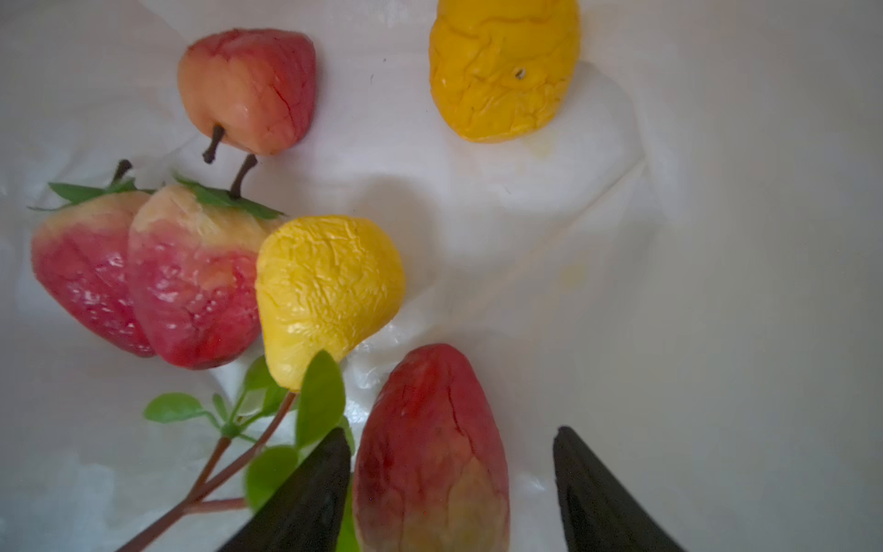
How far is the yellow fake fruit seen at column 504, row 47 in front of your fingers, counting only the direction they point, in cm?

approximately 7.5 cm

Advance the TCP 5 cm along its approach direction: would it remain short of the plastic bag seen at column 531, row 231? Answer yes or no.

yes

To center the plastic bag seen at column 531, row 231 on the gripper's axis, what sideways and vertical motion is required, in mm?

right: 41 mm; up: 35 mm

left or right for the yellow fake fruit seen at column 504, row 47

right

